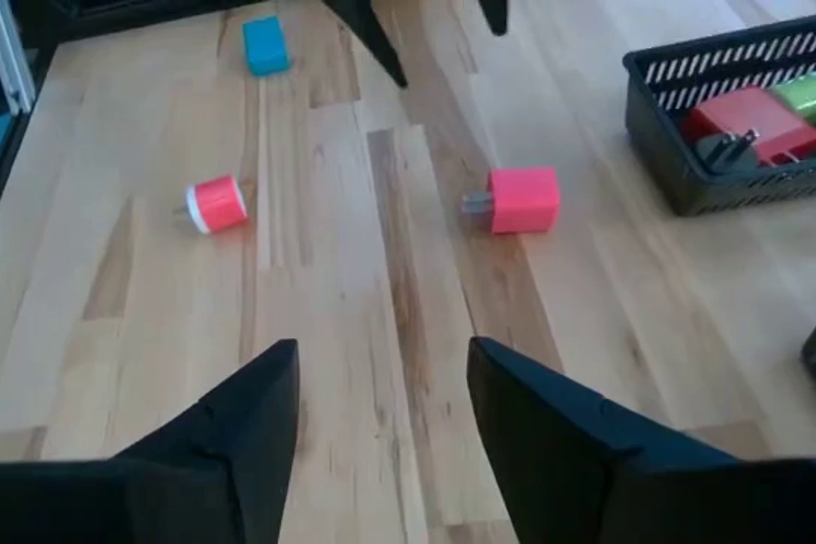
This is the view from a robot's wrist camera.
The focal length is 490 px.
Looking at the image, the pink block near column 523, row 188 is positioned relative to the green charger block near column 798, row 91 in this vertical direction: down.
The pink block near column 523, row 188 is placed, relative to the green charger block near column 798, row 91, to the left in this shot.
